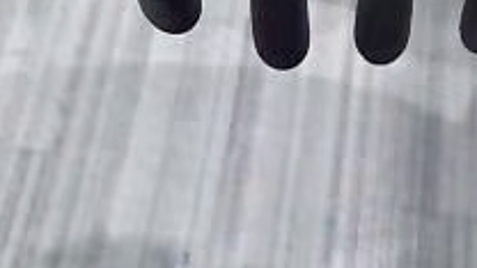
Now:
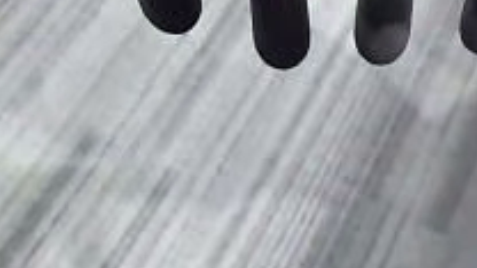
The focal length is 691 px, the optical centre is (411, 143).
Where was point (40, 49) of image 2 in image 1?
[92, 203]
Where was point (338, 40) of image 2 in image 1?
[349, 87]
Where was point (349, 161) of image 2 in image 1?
[404, 196]
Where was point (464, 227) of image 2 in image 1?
out of view
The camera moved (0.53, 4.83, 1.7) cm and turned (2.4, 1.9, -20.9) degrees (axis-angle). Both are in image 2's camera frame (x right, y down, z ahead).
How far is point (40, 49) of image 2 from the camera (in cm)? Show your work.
In image 1: (92, 203)
Lens distortion: small
Corrected for the turn = (92, 203) rotated by (-2.4, -1.9, 20.9) degrees = (58, 109)
Parallax in y = 109 - 49 = 60 px
Pixels from centre = 109 - 143 = -34 px
Depth = (focal length · move down - pixels from centre · move ahead) / parallax = (691 · 4.83 - (-34) · 1.7) / 60 = (3337.53 - (-57.8)) / 60 = 3395.33 / 60 = 56.6 cm
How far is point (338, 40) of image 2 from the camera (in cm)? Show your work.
In image 1: (349, 87)
Lens distortion: small
Corrected for the turn = (349, 87) rotated by (-2.4, -1.9, 20.9) degrees = (345, 93)
Parallax in y = 93 - 40 = 53 px
Pixels from centre = 93 - 143 = -50 px
Depth = (focal length · move down - pixels from centre · move ahead) / parallax = (691 · 4.83 - (-50) · 1.7) / 53 = (3337.53 - (-85)) / 53 = 3422.53 / 53 = 64.6 cm
